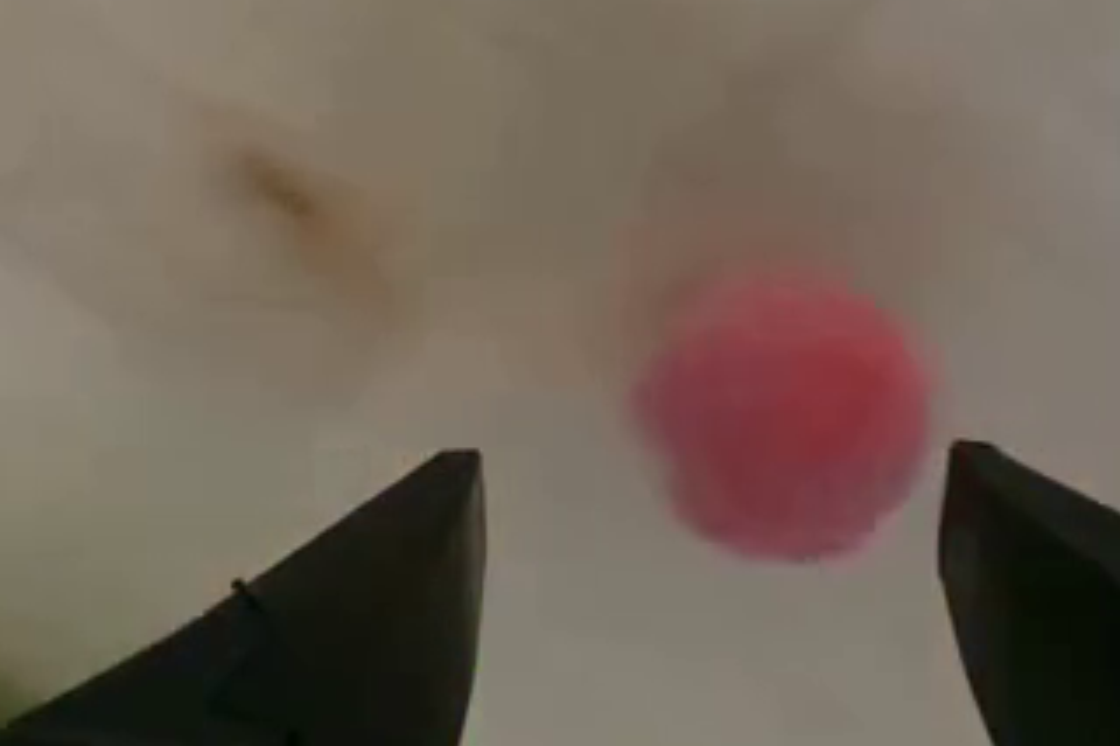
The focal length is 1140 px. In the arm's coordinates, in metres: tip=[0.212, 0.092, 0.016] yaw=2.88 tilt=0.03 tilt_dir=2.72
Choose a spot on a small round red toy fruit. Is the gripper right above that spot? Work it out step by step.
Small round red toy fruit: pixel (789, 408)
Where the gripper would land: (678, 362)
Offset right in the picture ≈ 0.014 m
Offset up in the picture ≈ -0.007 m
Picture right, in the arm's axes = (cos(yaw), sin(yaw)) = (cos(2.88), sin(2.88)) = (-0.966, 0.259)
Picture up, in the arm's axes = (-sin(yaw), cos(yaw)) = (-0.259, -0.966)
Move = offset right * picture right + offset up * picture up = 0.014 * (-0.966, 0.259) + (-0.007) * (-0.259, -0.966) = (-0.012, 0.010) m
Goal = tip + move = (0.212, 0.092) + (-0.012, 0.010) = (0.200, 0.102) m
Distance to move = sqrt((-0.012)^2 + 0.010^2) = 0.016 m
Lined up (within 0.02 m)? 0.016 < 0.02, so yes
